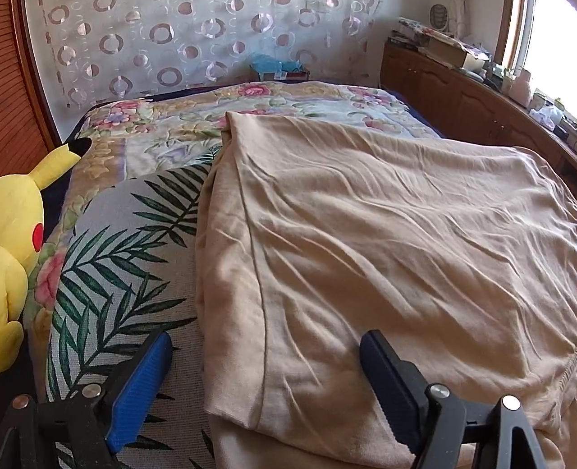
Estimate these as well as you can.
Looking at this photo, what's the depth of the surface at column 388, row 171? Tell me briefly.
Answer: In camera coordinates, the surface at column 388, row 171 has a depth of 18.5 centimeters.
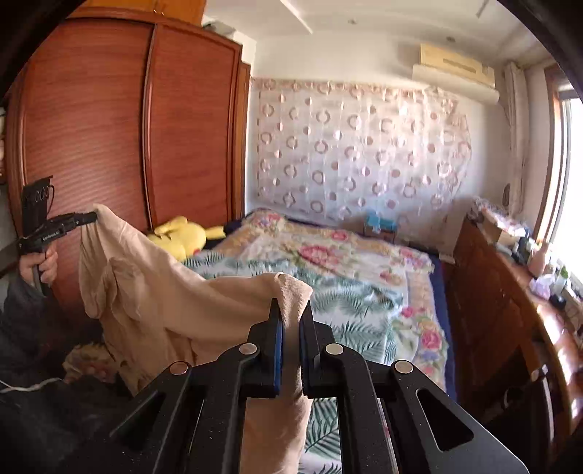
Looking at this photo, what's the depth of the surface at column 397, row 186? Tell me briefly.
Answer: In camera coordinates, the surface at column 397, row 186 has a depth of 190.6 centimeters.
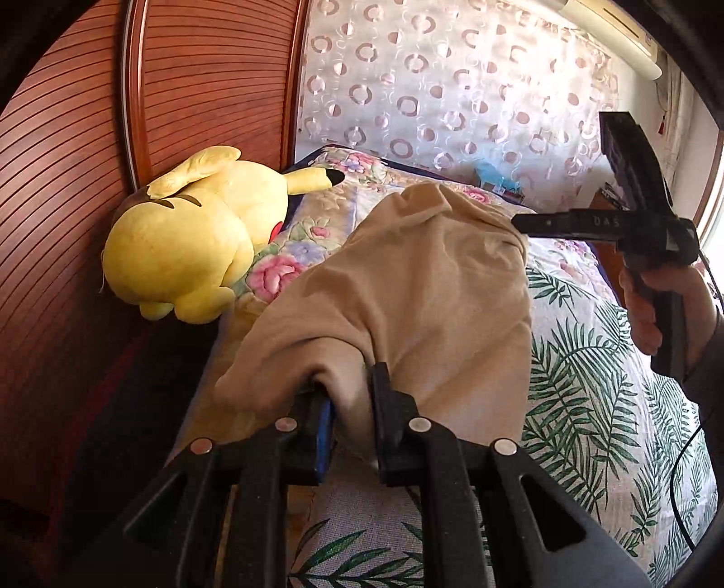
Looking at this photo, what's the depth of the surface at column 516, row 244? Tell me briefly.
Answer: In camera coordinates, the surface at column 516, row 244 has a depth of 18.5 centimeters.
